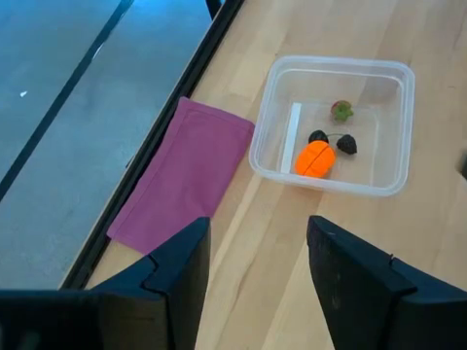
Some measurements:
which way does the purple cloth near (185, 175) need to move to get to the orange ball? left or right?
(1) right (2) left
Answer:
(1) right
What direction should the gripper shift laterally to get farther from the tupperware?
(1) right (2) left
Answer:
(2) left
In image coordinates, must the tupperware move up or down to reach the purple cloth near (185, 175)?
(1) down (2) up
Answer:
(1) down
